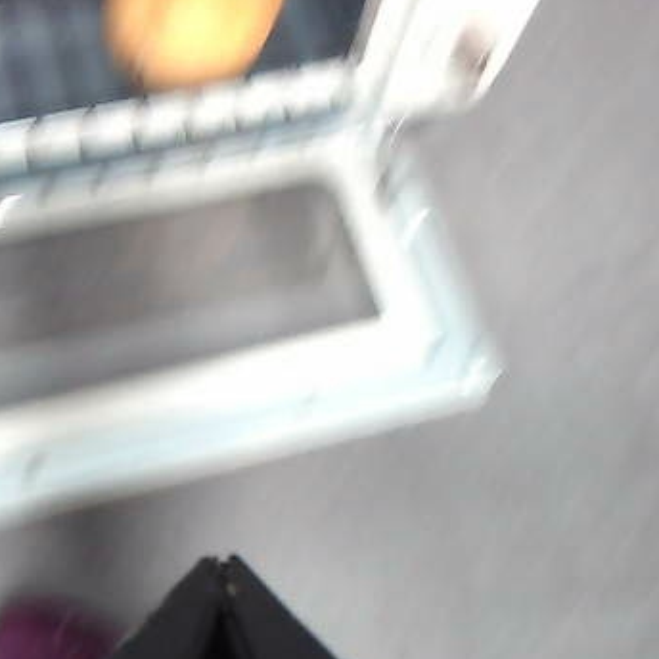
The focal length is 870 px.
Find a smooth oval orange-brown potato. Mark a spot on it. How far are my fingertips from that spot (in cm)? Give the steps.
Where the fingertips would meet: pixel (226, 618), depth: about 12.3 cm
Smooth oval orange-brown potato: pixel (190, 14), depth: about 36.1 cm
Ahead = object depth - fingertip depth = 36.1 - 12.3 = 23.8 cm
Right of the fingertips: about -1.3 cm
Down from the fingertips: about -19.3 cm
Straight-line distance = sqrt(ahead^2 + right^2 + down^2) = sqrt(23.8^2 + (-1.3)^2 + (-19.3)^2) = 30.7 cm
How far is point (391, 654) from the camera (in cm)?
39.9
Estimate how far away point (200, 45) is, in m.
0.375
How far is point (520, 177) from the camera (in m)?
0.489
